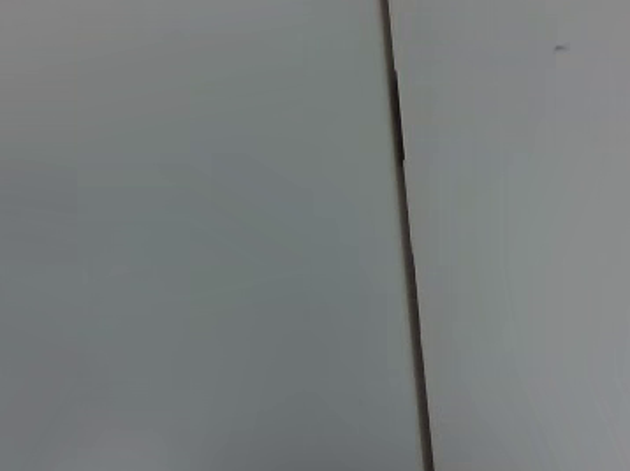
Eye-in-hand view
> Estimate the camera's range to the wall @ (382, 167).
About 51.1 centimeters.
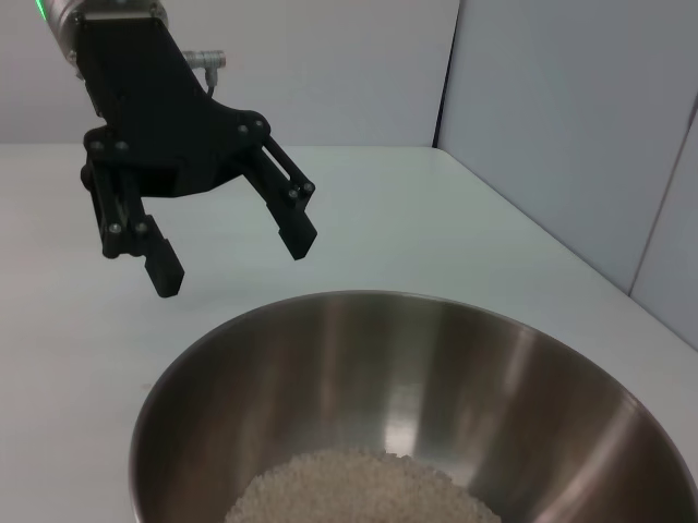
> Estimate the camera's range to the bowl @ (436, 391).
About 36.6 centimeters.
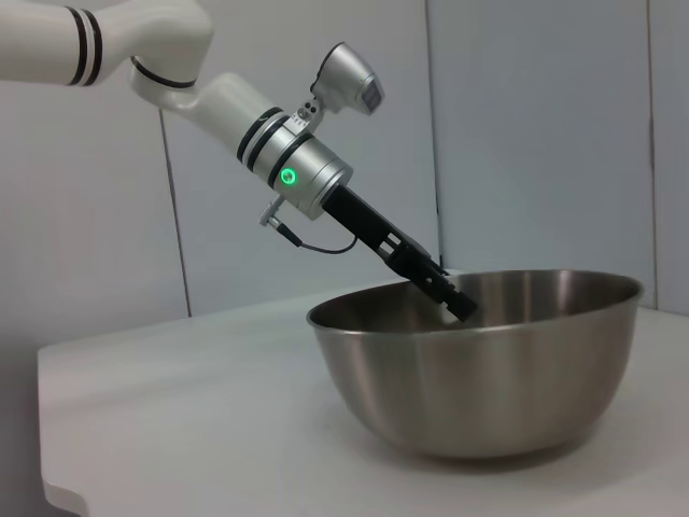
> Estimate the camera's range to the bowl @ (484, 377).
About 35.5 centimeters.
